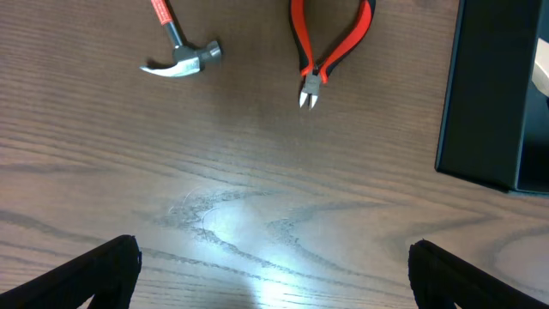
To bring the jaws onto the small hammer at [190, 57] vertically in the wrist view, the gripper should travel 4.4 centimetres up.
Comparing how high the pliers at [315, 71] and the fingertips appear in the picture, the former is higher.
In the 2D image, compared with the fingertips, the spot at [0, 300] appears lower.
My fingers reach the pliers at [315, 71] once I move 3.3 centimetres to the right, 3.1 centimetres up and 17.4 centimetres forward.
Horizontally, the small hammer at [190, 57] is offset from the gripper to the left.
